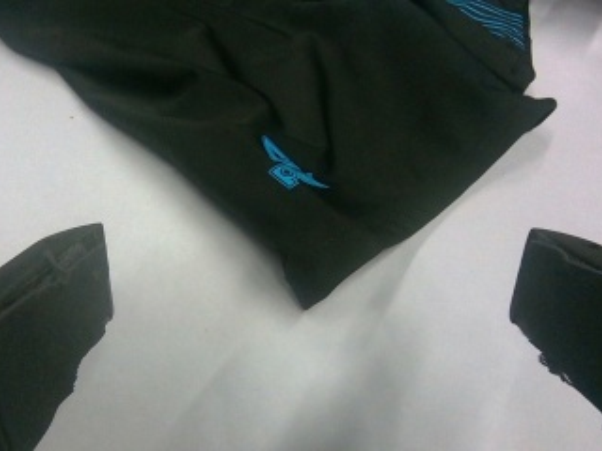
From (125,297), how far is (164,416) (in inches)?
1.72

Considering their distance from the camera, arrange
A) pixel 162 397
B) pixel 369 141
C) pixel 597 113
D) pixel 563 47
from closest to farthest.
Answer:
pixel 162 397 → pixel 369 141 → pixel 597 113 → pixel 563 47

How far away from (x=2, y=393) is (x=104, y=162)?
0.143 metres

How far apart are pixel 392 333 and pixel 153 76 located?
0.168 m

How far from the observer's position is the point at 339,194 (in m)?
0.178

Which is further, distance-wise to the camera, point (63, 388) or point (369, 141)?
point (369, 141)

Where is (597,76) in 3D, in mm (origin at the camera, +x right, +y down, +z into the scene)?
(209, -106, 302)

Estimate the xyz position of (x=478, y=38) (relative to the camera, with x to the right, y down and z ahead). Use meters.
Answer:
(0.116, -0.123, 0.275)

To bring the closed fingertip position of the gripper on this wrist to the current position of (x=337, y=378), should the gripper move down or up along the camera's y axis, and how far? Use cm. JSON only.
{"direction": "down", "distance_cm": 4.3}

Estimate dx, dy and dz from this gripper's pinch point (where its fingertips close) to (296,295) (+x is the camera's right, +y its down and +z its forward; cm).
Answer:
(-0.4, 1.9, 3.8)

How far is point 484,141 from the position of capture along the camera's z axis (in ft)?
0.708

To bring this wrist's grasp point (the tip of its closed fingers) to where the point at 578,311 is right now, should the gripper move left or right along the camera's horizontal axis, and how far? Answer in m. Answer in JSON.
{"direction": "right", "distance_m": 0.047}

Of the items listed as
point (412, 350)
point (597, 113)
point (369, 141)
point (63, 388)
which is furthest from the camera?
point (597, 113)

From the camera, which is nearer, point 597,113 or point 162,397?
point 162,397

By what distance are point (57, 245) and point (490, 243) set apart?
0.562 ft

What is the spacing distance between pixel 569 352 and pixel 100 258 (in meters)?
0.089

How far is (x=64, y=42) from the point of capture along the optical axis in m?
0.215

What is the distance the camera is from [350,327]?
149 millimetres

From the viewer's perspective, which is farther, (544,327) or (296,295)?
(296,295)

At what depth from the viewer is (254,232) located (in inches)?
6.56

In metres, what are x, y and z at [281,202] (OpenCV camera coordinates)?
(-0.008, -0.009, 0.158)

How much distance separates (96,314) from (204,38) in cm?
20.7

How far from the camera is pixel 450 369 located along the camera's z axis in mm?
146

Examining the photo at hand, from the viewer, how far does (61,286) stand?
0.065 metres

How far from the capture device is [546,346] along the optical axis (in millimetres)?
82

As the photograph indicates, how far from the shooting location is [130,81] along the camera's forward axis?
0.670ft

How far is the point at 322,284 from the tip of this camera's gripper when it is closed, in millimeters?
38
